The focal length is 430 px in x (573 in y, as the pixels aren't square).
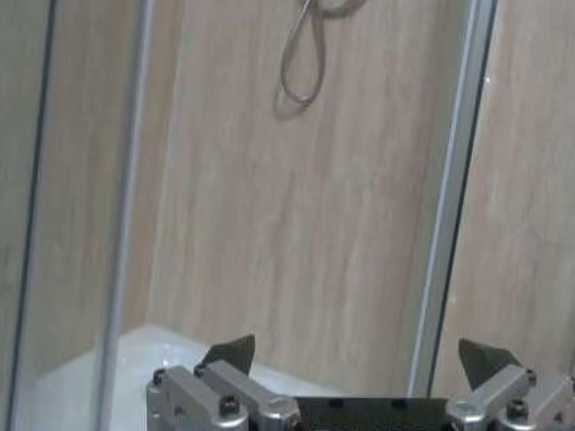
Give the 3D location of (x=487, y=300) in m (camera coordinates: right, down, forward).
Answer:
(0.544, 0.173, 1.132)

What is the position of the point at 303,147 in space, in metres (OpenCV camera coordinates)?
(0.050, -0.147, 1.246)

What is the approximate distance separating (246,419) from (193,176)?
1.211 meters

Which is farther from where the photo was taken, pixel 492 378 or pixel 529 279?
pixel 529 279

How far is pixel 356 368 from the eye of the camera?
48.24 inches

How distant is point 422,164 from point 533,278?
0.372 m

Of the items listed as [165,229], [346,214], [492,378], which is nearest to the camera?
[492,378]

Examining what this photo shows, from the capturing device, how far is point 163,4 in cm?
119.1

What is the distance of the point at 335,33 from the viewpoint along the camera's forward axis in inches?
47.90

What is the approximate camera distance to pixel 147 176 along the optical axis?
1256 mm

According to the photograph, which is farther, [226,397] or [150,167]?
[150,167]

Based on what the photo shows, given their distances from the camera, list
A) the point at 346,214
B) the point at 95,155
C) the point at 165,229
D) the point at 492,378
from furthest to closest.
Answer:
the point at 165,229 → the point at 346,214 → the point at 95,155 → the point at 492,378

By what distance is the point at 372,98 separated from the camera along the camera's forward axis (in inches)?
47.02

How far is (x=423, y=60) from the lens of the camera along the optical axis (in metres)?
1.156

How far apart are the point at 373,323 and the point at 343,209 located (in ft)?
0.834

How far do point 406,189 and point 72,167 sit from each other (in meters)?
0.816

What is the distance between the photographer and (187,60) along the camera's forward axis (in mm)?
1319

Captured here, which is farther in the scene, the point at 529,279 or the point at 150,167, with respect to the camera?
the point at 150,167

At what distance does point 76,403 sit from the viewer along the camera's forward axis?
3.432 ft

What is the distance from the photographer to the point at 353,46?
1.205 metres

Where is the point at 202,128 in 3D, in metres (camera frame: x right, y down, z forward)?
(-0.242, -0.193, 1.316)

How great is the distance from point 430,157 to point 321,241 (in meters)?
0.348

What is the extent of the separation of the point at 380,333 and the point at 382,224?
23.1 cm
